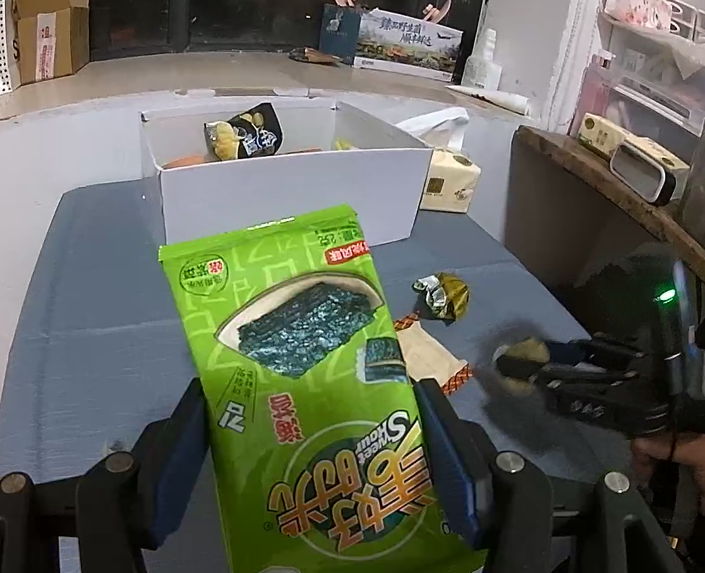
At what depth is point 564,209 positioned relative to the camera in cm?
100.4

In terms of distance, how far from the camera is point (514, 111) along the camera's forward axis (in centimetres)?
78.1

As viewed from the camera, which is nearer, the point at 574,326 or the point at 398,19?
the point at 574,326

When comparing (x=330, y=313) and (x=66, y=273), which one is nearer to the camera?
(x=330, y=313)

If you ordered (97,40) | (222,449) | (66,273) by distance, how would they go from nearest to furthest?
(222,449) < (66,273) < (97,40)

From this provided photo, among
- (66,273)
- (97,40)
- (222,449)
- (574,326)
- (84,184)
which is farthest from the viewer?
(97,40)

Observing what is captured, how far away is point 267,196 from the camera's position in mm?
327

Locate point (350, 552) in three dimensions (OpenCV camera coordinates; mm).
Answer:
(1, 72, 88)

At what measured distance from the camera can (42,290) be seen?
0.293 m

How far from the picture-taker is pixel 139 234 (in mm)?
391

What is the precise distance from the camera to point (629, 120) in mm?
717

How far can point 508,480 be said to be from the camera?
71mm

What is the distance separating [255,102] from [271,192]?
0.248 metres

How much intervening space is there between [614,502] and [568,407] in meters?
0.166

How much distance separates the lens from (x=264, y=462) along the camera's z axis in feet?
0.308

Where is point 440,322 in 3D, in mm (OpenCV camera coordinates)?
(85, 35, 369)

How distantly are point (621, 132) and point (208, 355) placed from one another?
891 millimetres

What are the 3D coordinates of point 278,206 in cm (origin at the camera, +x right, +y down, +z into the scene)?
(-6.6, -7.2, 34.1)

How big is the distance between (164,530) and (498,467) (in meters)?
0.073

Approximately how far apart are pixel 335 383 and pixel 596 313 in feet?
4.782

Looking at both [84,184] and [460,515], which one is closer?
[460,515]

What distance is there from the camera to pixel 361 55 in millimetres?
805

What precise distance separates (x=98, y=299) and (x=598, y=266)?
1475 millimetres
